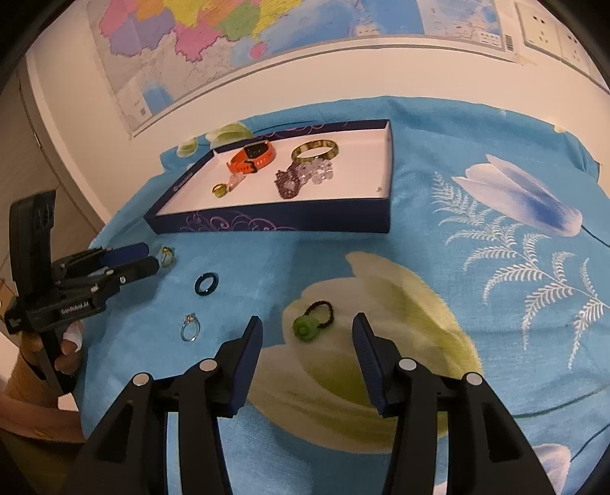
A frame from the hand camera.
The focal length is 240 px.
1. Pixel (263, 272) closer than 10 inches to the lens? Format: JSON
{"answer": true}
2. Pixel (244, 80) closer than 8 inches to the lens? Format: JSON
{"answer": false}
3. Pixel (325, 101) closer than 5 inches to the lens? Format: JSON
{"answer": false}
